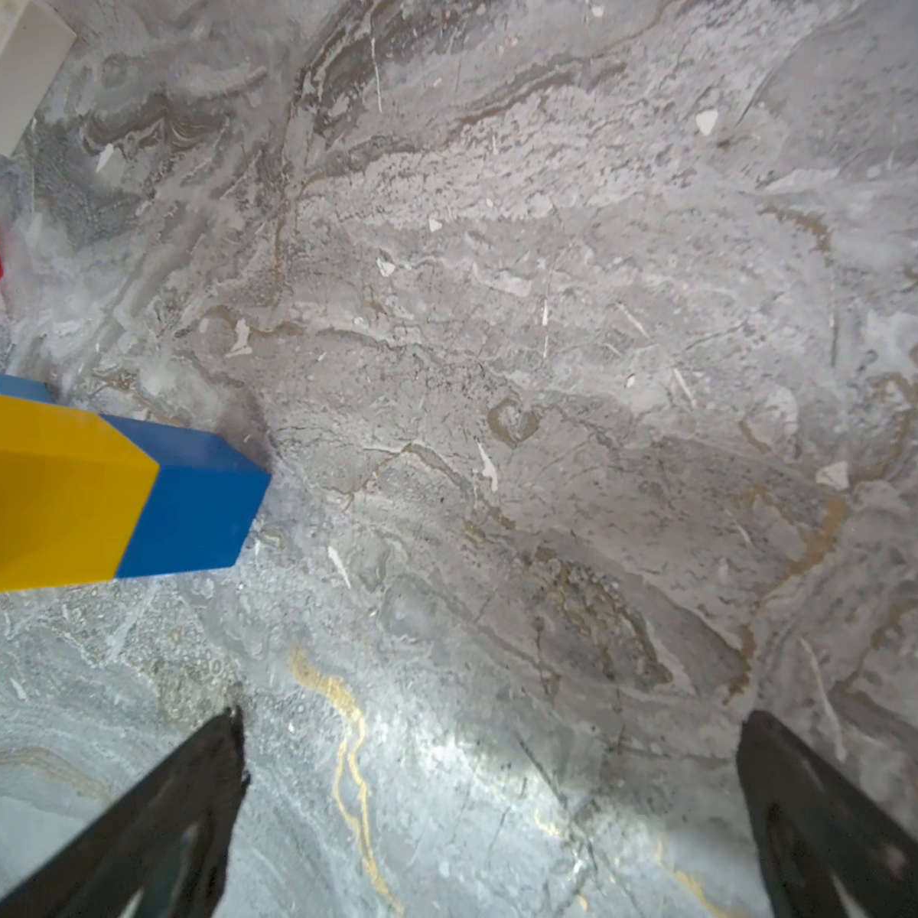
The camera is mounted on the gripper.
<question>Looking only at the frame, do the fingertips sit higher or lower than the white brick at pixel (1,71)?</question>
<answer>lower</answer>
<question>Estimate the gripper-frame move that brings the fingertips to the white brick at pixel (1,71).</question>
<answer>0.222 m to the left / 0.128 m up / 0.212 m forward</answer>
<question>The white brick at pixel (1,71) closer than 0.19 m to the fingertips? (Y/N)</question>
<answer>N</answer>
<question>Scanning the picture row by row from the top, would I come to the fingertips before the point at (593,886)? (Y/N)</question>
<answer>Y</answer>
